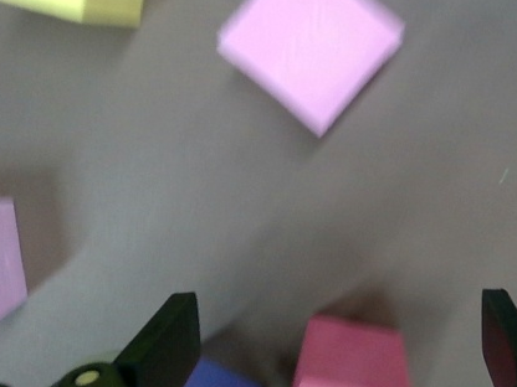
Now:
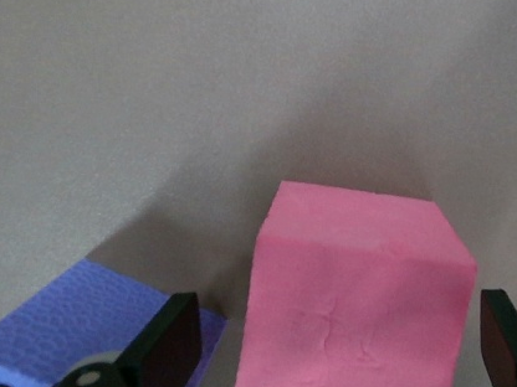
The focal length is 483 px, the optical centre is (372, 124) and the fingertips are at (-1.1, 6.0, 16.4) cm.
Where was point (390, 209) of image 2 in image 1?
[371, 345]
